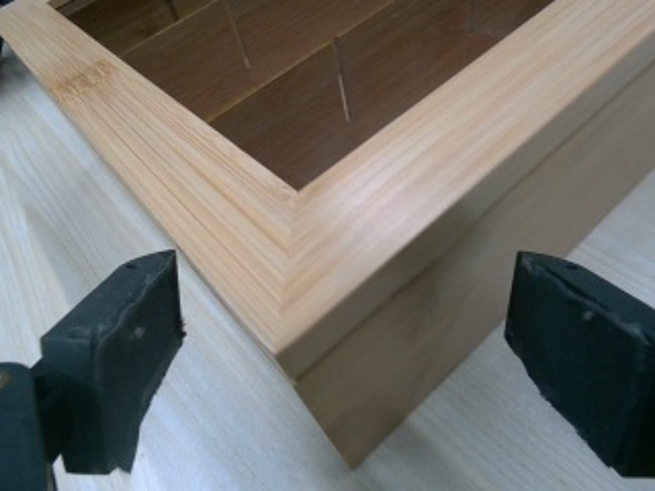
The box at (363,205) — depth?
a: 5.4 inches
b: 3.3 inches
b
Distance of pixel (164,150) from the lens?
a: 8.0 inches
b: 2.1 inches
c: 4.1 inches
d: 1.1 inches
c
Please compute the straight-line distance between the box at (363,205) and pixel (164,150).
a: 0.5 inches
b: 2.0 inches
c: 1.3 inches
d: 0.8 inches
b
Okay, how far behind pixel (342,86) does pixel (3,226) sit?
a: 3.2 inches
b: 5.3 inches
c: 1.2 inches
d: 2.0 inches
a
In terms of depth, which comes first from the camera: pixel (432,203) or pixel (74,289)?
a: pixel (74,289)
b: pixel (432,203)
b
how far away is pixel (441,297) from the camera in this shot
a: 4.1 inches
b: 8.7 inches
a
